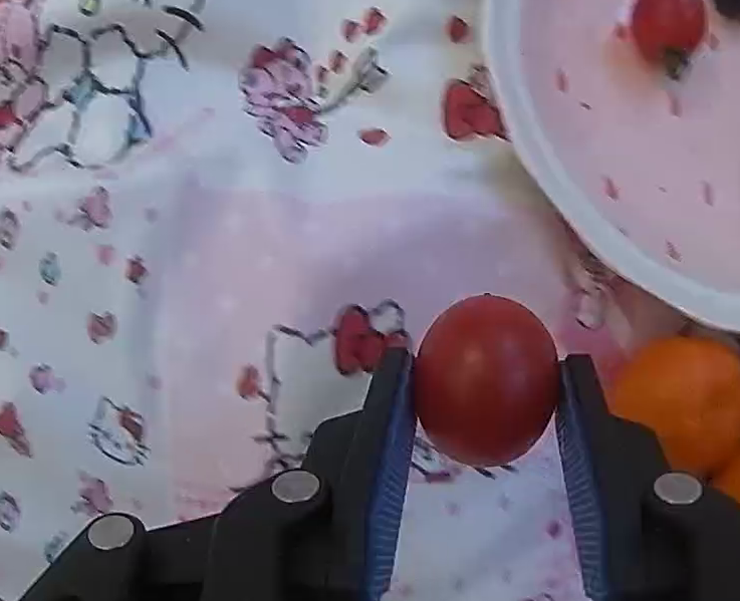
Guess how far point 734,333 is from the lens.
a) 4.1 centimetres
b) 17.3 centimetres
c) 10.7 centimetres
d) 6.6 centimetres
b)
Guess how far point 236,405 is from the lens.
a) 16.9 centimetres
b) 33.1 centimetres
a)
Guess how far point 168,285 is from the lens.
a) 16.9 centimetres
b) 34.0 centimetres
a)
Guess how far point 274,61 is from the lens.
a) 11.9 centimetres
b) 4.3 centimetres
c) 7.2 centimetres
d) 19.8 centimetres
d)
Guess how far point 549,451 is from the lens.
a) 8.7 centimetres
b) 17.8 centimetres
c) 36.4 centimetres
b)
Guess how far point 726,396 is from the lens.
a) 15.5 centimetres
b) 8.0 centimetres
a)
